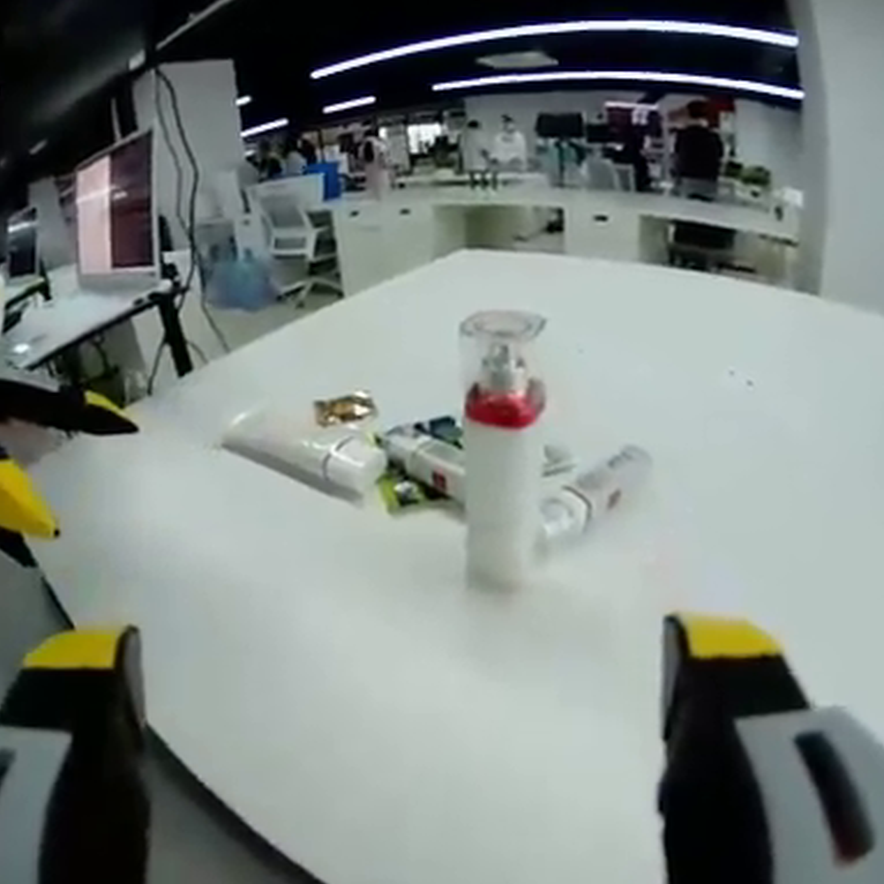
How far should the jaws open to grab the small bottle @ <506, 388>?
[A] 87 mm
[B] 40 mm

B

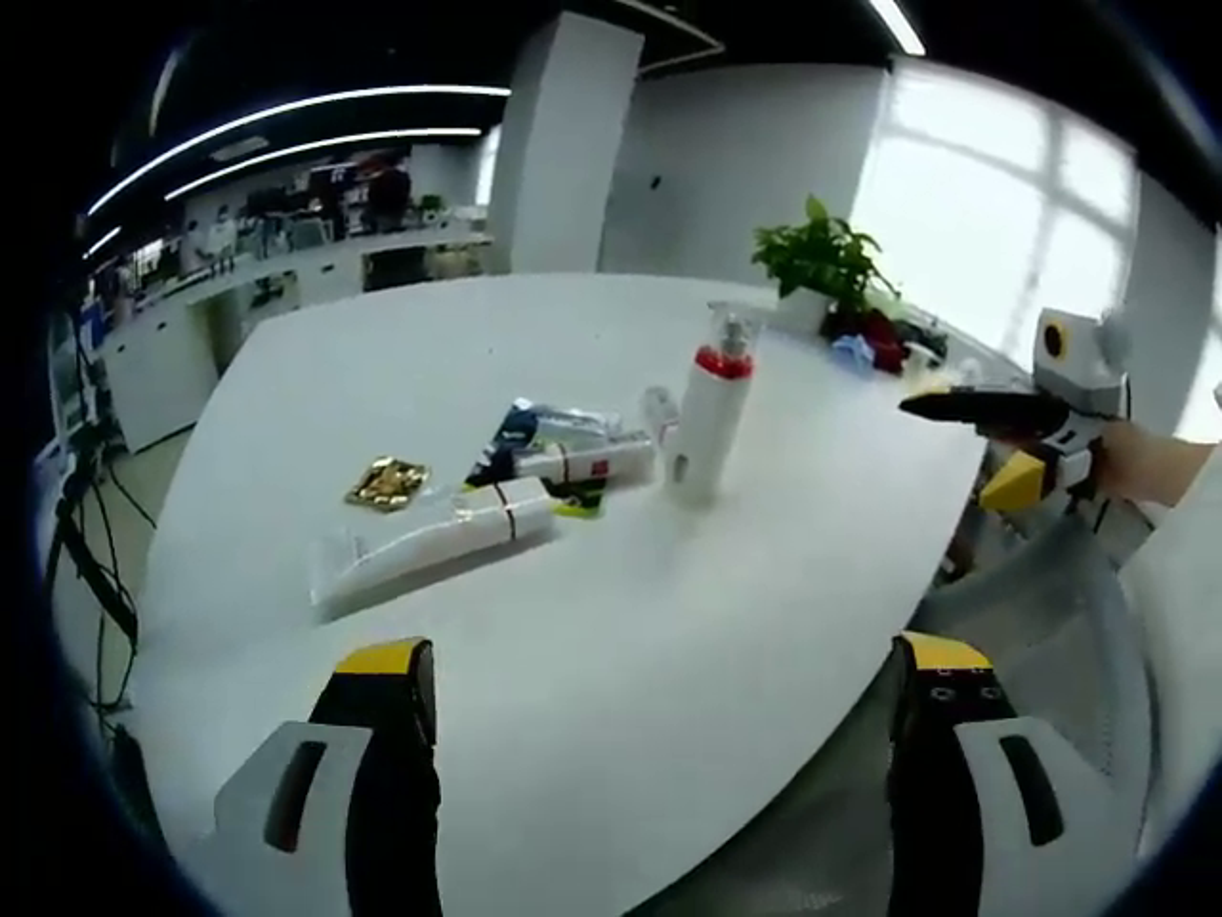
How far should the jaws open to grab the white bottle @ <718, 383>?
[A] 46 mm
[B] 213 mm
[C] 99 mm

A

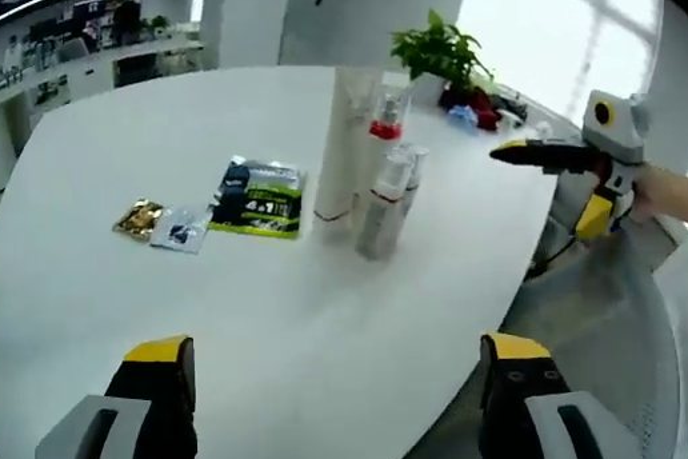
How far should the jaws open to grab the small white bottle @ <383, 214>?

31 mm

